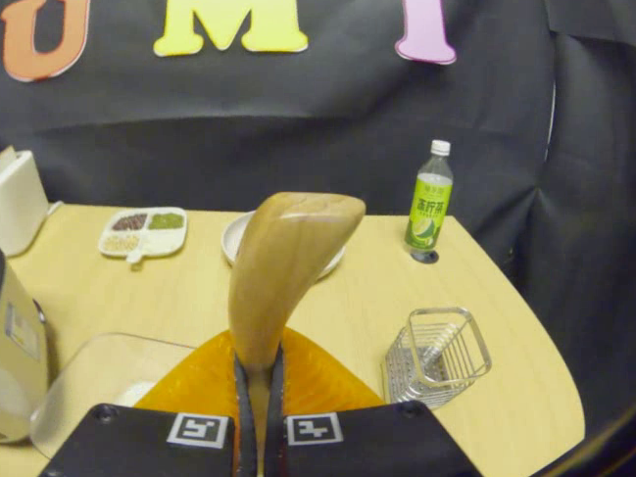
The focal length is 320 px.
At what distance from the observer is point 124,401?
237 millimetres

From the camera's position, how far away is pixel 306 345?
0.129m

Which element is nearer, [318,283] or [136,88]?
[318,283]

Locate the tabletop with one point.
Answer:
[507,395]

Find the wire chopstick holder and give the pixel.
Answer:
(438, 356)

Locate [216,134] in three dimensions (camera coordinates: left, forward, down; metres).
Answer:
(0.219, 0.627, -0.258)

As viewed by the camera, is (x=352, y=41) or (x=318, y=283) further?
(x=352, y=41)

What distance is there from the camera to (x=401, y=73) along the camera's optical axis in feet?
2.029

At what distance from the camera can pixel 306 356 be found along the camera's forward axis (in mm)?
120

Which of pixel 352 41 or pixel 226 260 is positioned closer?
pixel 226 260

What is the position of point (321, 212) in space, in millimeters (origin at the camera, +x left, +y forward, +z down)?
(-1, 87, -8)

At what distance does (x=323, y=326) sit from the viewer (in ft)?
1.255

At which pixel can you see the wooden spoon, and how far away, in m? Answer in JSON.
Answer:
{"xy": [283, 267], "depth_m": 0.091}

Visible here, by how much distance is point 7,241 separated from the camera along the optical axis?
34.8cm

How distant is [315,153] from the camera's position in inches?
27.25

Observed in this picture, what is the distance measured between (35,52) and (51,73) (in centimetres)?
8.5

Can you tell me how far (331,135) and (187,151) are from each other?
331mm

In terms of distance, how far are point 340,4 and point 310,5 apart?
7.1 cm

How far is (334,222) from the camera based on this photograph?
8.7cm

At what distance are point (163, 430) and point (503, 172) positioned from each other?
967 mm
